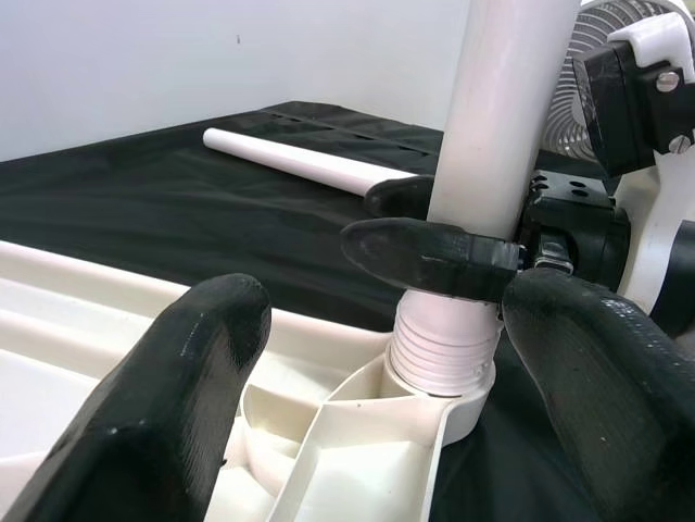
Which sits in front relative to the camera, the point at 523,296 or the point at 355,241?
It's the point at 523,296.

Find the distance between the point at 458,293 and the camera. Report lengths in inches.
It's roughly 5 inches from the lens.

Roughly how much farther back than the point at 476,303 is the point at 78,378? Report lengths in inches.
It's 2 inches farther away.

